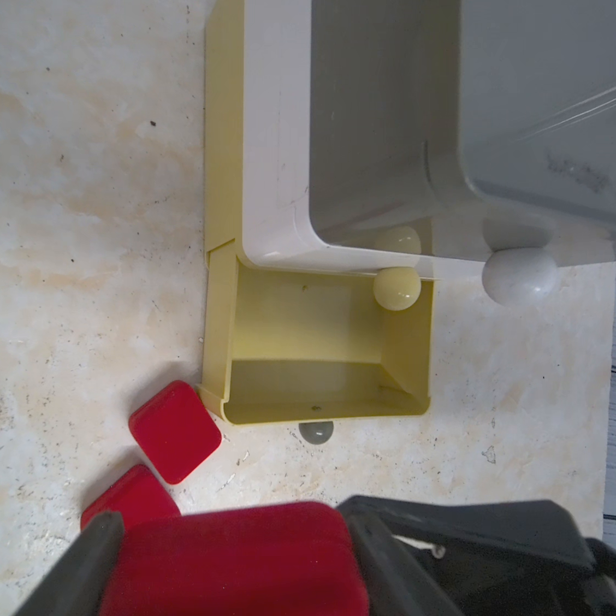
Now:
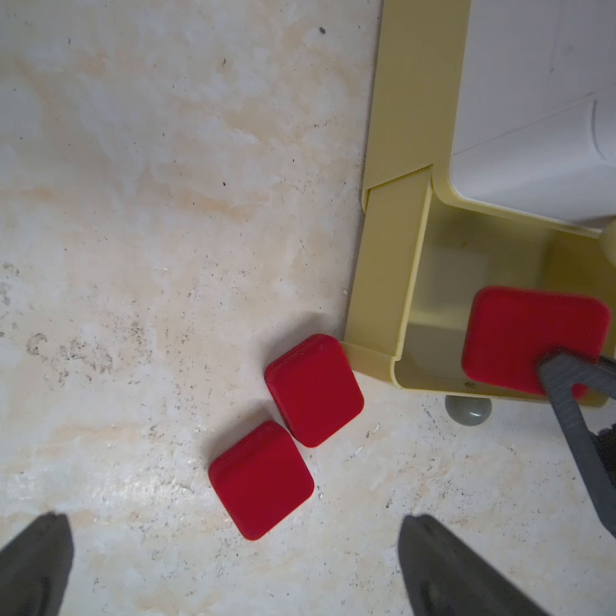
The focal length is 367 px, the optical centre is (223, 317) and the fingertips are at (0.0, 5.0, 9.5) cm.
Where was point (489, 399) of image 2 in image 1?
[332, 421]
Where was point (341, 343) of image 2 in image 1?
[195, 387]
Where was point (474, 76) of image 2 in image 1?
[248, 172]
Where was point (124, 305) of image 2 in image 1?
out of view
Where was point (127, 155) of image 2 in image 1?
out of view
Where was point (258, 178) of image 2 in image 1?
[105, 252]
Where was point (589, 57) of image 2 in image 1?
[292, 174]
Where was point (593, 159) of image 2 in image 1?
[307, 246]
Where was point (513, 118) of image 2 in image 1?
[265, 210]
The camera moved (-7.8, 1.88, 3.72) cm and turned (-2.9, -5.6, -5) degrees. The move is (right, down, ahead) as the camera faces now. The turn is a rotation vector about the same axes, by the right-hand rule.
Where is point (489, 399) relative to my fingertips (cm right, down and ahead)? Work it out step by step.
Match in image 1: (332, 421)
Lens distortion: small
With the camera's turn undone = (332, 421) rotated by (2.9, 5.6, 5) degrees = (361, 415)
Parallax in x = 361 − 489 = -128 px
Pixels from centre = 361 − 223 = 138 px
Depth = (focal length × move right − pixels from centre × move ahead) / parallax = (367 × (-7.8) − 138 × 3.72) / (-128) = (-2862.6 − 513.36) / (-128) = -3375.96 / (-128) = 26.4 cm
Right of the camera ≈ 19.1 cm
Down from the camera ≈ 5.4 cm
Offset = (right, down, depth) − fingertips = (19.1, 5.4, 26.4) − (0.0, 5.0, 9.5) = (19.1, 0.4, 16.9) cm
Between the fingers? no
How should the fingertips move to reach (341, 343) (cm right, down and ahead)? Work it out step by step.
Match in image 1: (195, 387)
Lens distortion: small
With the camera's turn undone = (195, 387) rotated by (2.9, 5.6, 5) degrees = (226, 367)
Parallax in x = 226 − 341 = -115 px
Pixels from centre = 226 − 223 = 3 px
Depth = (focal length × move right − pixels from centre × move ahead) / parallax = (367 × (-7.8) − 3 × 3.72) / (-115) = (-2862.6 − 11.16) / (-115) = -2873.76 / (-115) = 25.0 cm
Right of the camera ≈ 8.0 cm
Down from the camera ≈ 1.6 cm
Offset = (right, down, depth) − fingertips = (8.0, 1.6, 25.0) − (0.0, 5.0, 9.5) = (8.0, -3.4, 15.5) cm
Between the fingers? no
